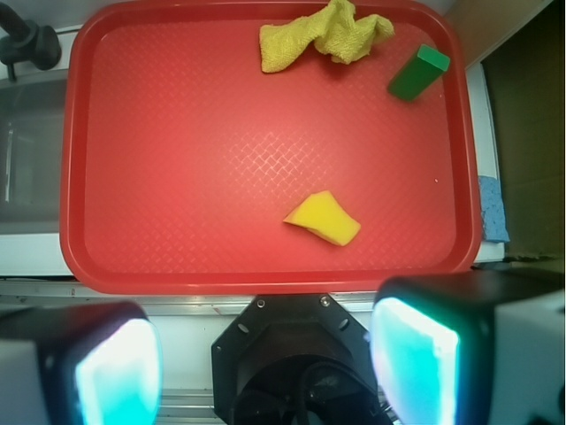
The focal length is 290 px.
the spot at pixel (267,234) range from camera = 28.7 cm.
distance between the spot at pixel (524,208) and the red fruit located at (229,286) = No red fruit in view.
